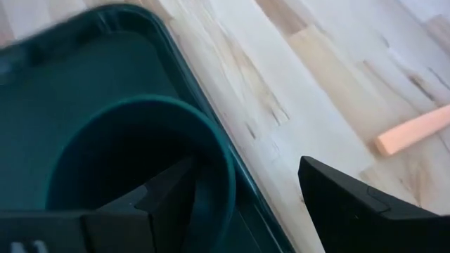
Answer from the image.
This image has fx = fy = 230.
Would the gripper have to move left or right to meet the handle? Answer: right
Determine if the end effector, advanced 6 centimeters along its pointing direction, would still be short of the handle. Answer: Yes
